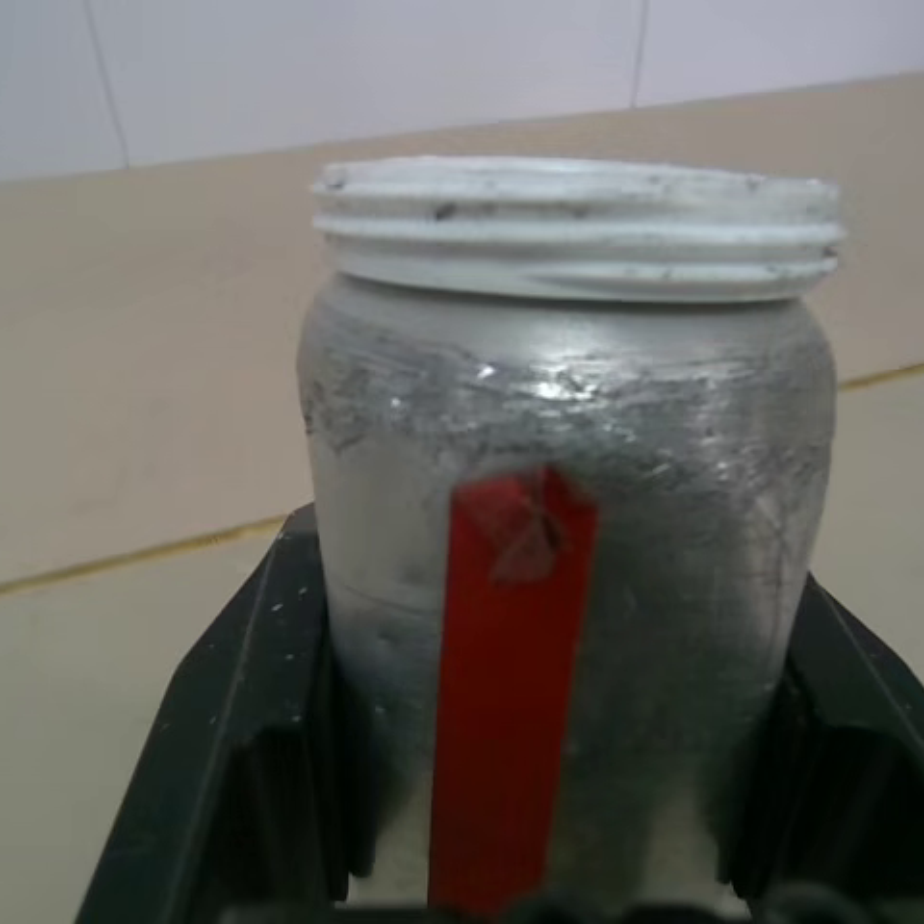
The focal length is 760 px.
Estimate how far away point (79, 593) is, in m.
0.21
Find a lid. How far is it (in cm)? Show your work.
Location: (503, 226)
Edges: (317, 220), (842, 238)
Size in the image = sqrt((842 - 317)^2 + (238 - 220)^2) = 525 px
Real size ≈ 4.1 cm
Distance = focal length * real size / size in the image = 760 * 4.1 / 525 = 5.9 cm
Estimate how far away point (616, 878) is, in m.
0.06
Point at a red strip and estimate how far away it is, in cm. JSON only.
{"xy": [489, 861], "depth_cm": 6.1}
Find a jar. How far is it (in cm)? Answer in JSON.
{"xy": [593, 318], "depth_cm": 5.5}
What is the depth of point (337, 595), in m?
0.06
